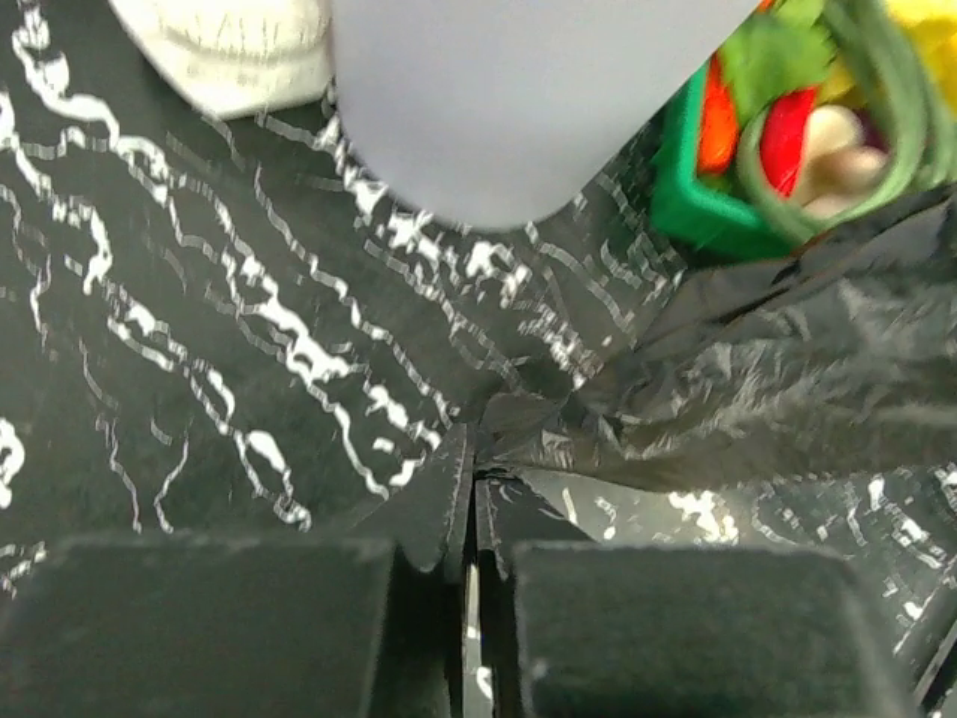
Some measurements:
Is the gripper's right side, from the camera's view, the side facing the red chili at 782,138?

Yes.

If you push the red chili at 782,138 sideways from its right side, as seen from the camera, does it move away from the gripper or toward the gripper?

Toward the gripper.

If the carrot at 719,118 swapped spots with whatever lies at the centre of the frame, would the centre item head right or left?

Right.

